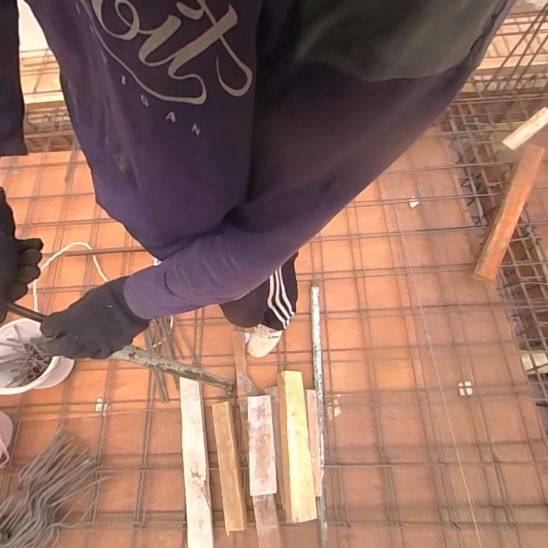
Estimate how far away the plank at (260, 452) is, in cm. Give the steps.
Endpoints: (259, 395), (263, 495)
Physical span ≈ 29.5 cm
Span in the image = √((263 − 259)² + (495 − 395)²) = 100 px
Focal length ≈ 330 px
Distance = focal length × physical span / span in the image = 330 × 29.5 / 100 = 97.3 cm
